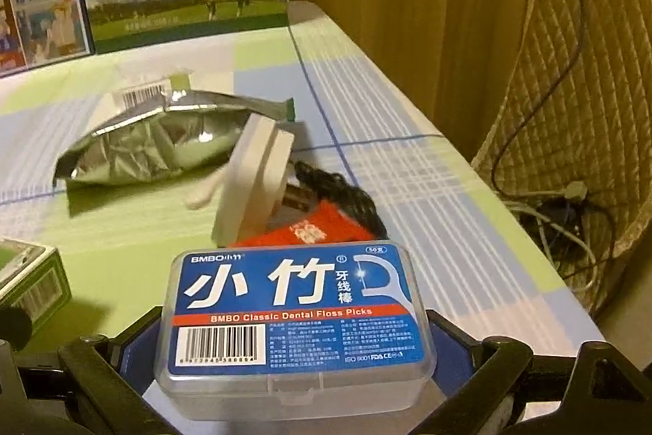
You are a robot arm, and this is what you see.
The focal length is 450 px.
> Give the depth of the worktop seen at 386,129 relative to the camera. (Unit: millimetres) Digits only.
369
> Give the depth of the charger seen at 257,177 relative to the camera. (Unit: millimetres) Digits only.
228
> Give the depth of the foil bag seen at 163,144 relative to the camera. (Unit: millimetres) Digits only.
309
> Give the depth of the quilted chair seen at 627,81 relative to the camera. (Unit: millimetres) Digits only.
520
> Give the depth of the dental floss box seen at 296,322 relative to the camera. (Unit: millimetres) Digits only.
121
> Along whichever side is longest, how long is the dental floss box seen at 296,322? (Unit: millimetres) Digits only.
75
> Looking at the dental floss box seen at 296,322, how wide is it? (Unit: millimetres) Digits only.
53
